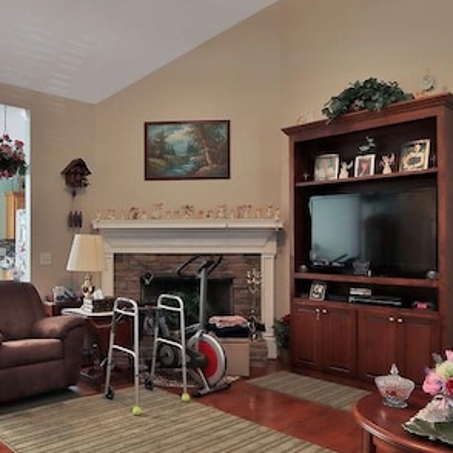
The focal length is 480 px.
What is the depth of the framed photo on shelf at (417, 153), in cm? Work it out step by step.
Endpoints: (415, 139), (415, 171)
Physical size ≈ 27.7 cm
Apparent size = 171 - 139 = 32 px
Distance from the camera = focal length × physical size / apparent size = 480 × 27.7 / 32 = 415.5 cm
